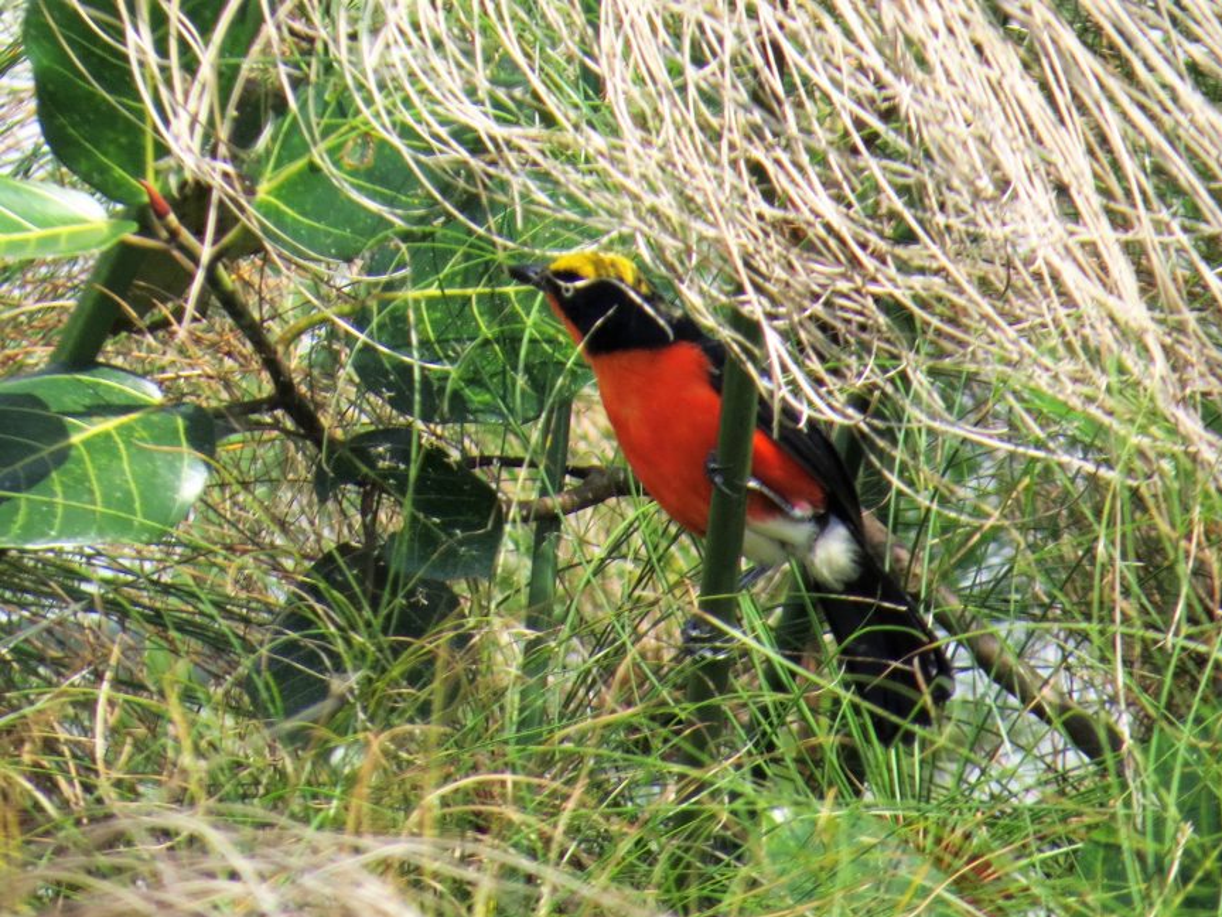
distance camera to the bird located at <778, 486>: 95.6 centimeters.
